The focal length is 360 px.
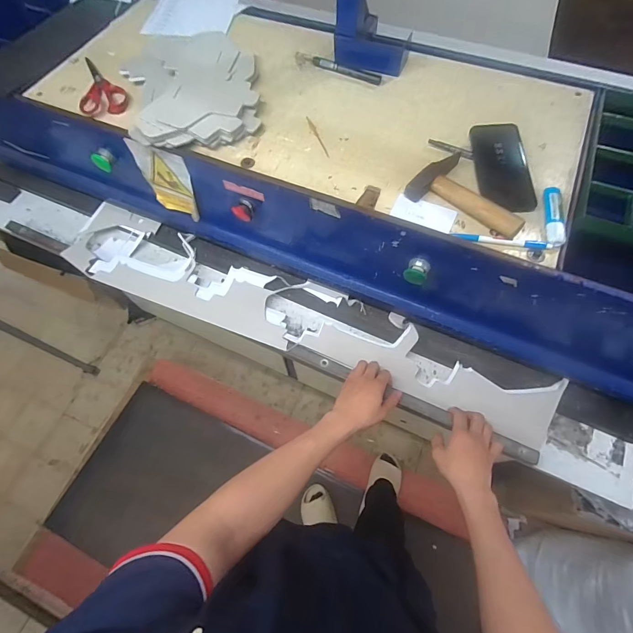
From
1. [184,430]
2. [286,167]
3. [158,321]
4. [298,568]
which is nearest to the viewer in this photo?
[298,568]

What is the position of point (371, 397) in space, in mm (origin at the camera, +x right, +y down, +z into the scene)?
(93, 137, 607)

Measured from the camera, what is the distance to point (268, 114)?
2.133 ft

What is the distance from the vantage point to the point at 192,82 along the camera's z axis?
0.645 metres

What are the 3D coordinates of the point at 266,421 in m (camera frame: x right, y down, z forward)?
(-0.221, 0.464, 1.579)

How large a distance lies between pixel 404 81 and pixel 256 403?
1.303 metres

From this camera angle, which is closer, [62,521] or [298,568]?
[298,568]

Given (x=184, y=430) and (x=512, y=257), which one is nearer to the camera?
(x=512, y=257)

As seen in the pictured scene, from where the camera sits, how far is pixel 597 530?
1.189 metres

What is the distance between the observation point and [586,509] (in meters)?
1.146

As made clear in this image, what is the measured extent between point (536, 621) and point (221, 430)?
4.444 feet

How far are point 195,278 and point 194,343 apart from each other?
1089 mm

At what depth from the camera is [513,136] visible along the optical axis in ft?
1.831

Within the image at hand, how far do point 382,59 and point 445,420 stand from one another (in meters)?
0.671

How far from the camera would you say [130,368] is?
1.749m

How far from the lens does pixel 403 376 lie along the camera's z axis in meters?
0.688

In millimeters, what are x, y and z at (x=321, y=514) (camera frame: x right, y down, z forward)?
(19, 704, 1265)

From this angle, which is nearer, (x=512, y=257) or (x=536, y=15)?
(x=512, y=257)

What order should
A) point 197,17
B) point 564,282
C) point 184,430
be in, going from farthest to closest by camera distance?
1. point 184,430
2. point 197,17
3. point 564,282

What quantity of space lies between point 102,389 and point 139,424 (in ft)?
1.158

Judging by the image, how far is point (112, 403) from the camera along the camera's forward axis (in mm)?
1664

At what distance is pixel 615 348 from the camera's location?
69.6cm

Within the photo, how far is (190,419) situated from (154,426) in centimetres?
14.7
